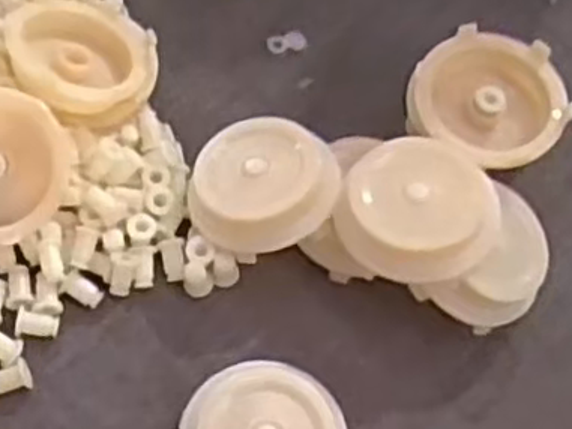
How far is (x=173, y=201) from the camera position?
364 millimetres

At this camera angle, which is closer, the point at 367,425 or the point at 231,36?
the point at 367,425

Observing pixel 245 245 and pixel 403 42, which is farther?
pixel 403 42

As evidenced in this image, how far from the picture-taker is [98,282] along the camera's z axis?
13.95 inches

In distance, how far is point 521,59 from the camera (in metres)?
0.38

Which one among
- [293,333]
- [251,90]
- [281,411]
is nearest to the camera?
[281,411]

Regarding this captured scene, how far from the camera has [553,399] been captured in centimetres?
35.7

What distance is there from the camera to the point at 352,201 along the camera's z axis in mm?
342

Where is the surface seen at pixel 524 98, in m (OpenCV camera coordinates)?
(0.095, -0.047, 0.382)

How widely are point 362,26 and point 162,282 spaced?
0.499ft

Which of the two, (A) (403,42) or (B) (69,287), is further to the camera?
(A) (403,42)

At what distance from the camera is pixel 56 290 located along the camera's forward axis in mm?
350

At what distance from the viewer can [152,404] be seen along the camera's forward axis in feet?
1.12

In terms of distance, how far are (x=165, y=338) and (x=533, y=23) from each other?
22.2cm

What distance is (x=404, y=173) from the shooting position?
34.3 centimetres

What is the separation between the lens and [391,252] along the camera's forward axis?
1.096 feet

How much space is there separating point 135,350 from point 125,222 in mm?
49

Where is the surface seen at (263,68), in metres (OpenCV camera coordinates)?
(-0.010, -0.064, 0.411)

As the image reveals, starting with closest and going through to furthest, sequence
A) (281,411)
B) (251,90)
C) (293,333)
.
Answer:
(281,411) < (293,333) < (251,90)

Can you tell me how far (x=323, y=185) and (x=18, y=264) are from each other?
12.1cm

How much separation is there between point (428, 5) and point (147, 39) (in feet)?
0.43

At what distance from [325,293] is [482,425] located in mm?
75

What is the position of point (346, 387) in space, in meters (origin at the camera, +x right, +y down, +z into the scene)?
(0.022, 0.064, 0.353)
